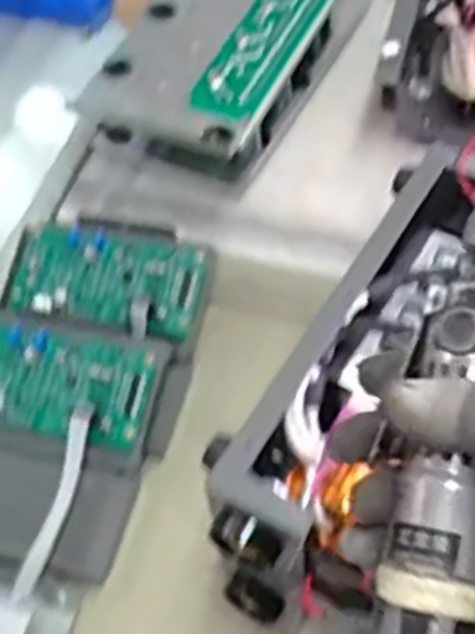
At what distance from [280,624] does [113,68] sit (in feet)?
1.578

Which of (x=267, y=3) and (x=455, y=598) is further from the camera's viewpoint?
(x=267, y=3)

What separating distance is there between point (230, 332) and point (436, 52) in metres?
0.297

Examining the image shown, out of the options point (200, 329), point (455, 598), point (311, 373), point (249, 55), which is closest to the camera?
point (455, 598)

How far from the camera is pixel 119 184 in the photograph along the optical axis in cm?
78.4

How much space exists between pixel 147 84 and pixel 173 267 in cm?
18.1

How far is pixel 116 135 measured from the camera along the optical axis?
0.790m

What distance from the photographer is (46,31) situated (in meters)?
0.894

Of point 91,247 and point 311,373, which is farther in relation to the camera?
point 91,247

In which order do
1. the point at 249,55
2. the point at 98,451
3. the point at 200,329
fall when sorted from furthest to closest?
the point at 249,55
the point at 200,329
the point at 98,451

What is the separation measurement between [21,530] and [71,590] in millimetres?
54

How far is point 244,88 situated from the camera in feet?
2.453

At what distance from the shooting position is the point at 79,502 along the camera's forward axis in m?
0.608

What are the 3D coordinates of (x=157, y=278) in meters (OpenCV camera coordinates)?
(-0.058, -0.028, 0.668)

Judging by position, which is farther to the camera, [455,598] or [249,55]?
[249,55]

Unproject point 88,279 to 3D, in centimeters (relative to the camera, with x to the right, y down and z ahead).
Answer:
(-10.9, -2.7, 67.9)

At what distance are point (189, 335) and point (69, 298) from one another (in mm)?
91

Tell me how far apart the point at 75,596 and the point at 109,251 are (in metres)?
0.246

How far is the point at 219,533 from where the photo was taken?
462mm

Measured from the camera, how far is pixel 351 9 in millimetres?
919

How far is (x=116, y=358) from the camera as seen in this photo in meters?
0.623

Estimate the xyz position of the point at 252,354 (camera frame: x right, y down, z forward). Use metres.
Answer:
(0.011, 0.027, 0.662)

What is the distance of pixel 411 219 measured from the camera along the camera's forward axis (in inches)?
21.43
